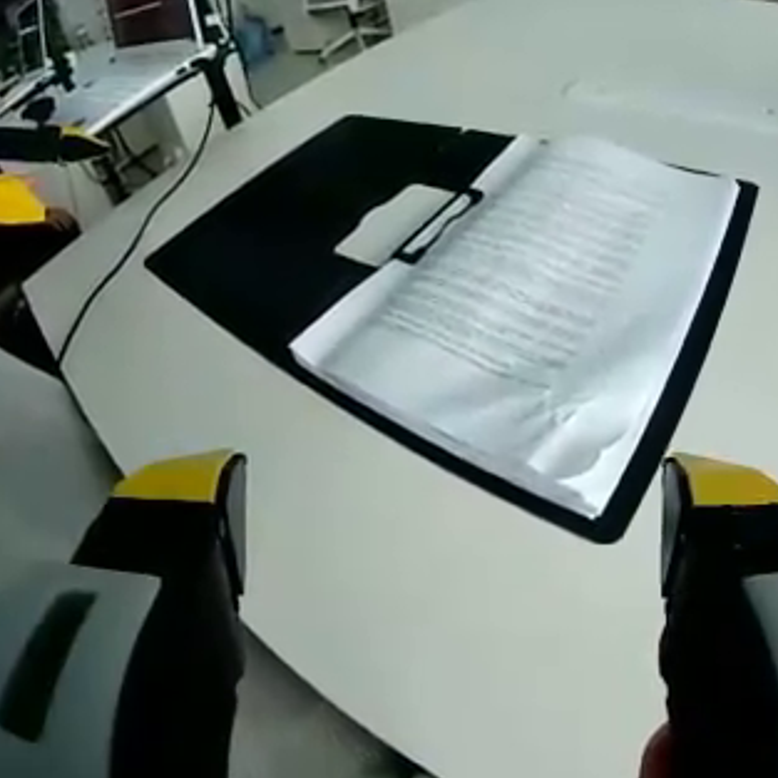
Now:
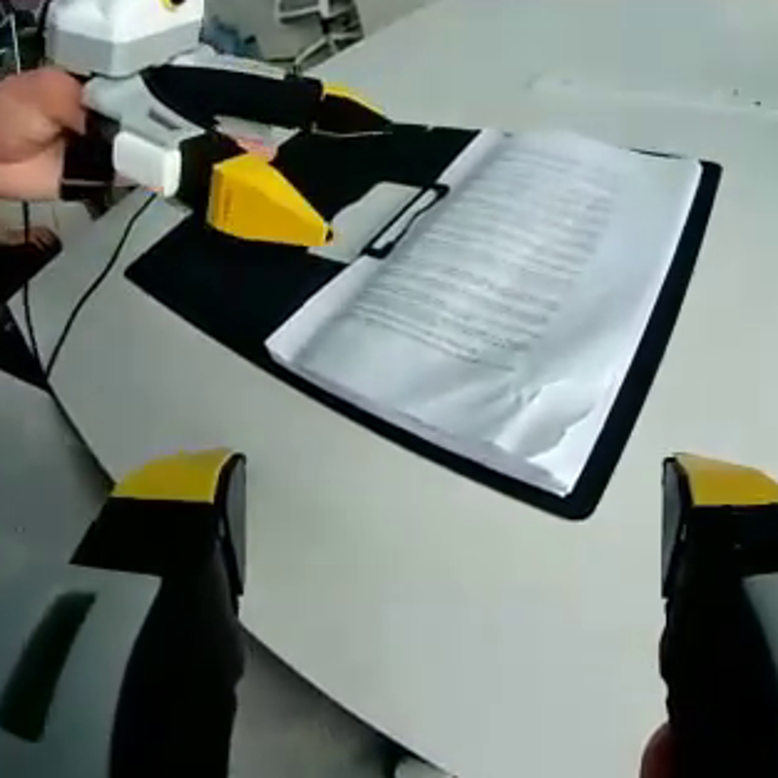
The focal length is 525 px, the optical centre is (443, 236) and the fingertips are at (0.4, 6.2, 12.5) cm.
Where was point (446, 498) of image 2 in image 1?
[471, 514]
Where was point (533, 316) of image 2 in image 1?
[569, 333]
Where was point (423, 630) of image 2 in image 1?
[442, 649]
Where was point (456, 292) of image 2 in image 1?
[489, 303]
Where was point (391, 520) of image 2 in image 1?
[412, 534]
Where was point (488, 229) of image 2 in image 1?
[523, 240]
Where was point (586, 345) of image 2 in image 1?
[621, 365]
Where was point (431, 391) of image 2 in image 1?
[462, 405]
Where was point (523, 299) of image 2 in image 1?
[559, 314]
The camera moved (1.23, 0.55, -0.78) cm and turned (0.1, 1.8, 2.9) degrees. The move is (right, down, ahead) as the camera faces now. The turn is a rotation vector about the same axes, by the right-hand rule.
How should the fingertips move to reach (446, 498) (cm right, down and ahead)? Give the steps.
Same point in image 1: (471, 514)
Lens distortion: too large to triangulate
Depth ≈ 23.5 cm
Right of the camera ≈ 0.2 cm
Down from the camera ≈ 12.8 cm
From the fingertips = (right, down, depth) - fingertips = (0.2, 12.8, 23.5) - (0.4, 6.2, 12.5) = (-0.2, 6.6, 11.0) cm
Between the fingers? no
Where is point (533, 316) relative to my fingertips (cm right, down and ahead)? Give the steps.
Same point in image 1: (569, 333)
Lens distortion: too large to triangulate
Depth ≈ 30.5 cm
Right of the camera = (x - centre x) * depth / focal length = (533 - 443) * 30.5 / 525 = 5.2 cm
Down from the camera = (y - centre y) * depth / focal length = (316 - 236) * 30.5 / 525 = 4.6 cm
From the fingertips = (right, down, depth) - fingertips = (5.2, 4.6, 30.5) - (0.4, 6.2, 12.5) = (4.8, -1.6, 18.0) cm
Between the fingers? no
